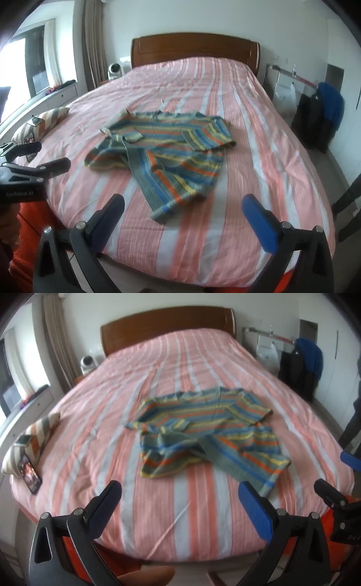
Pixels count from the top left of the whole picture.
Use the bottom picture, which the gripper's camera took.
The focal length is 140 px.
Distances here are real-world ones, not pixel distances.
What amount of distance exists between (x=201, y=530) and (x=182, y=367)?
0.80 metres

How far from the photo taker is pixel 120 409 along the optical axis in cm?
48.0

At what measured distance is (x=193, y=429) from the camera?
35.9 centimetres

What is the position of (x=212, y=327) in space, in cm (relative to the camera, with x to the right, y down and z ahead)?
(41.0, -141.0, 125.7)

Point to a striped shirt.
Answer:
(203, 432)

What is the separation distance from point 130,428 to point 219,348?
125.6 centimetres

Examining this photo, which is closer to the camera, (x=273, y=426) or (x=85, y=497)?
(x=85, y=497)

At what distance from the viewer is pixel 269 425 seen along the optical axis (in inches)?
13.67

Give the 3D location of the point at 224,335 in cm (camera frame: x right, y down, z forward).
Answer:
(51.1, -119.7, 116.3)

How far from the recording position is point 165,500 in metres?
0.25

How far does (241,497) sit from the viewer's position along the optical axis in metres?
0.10

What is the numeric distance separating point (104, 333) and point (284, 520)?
2.19 metres

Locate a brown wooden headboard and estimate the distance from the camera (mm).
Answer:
[167, 322], 1214 mm

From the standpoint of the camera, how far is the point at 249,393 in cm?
43.0

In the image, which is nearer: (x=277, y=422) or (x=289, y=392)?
(x=277, y=422)

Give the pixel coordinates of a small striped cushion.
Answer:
(38, 437)

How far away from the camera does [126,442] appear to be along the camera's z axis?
35.9 cm

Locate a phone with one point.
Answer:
(29, 473)

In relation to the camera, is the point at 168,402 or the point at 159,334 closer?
the point at 168,402

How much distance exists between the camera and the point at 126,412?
1.511 feet

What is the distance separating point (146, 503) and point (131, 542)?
89 millimetres

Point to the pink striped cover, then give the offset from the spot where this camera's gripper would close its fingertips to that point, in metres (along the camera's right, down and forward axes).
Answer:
(196, 518), offset (0.032, 0.101, 0.090)
